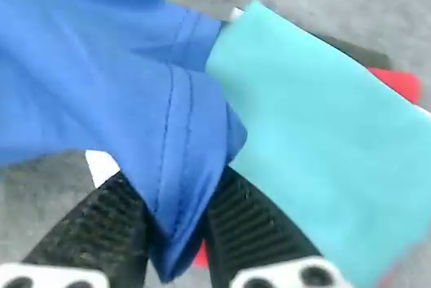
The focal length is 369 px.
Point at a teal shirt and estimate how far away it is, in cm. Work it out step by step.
Pixel: (331, 161)
Edges: (221, 33), (427, 231)
Apparent size = √((427 - 221)² + (231 - 33)²) = 286 px
Physical size ≈ 17.4 cm
Distance = focal length × physical size / apparent size = 369 × 17.4 / 286 = 22.4 cm
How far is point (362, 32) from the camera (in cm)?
30.9
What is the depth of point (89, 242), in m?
0.087
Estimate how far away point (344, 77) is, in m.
0.239
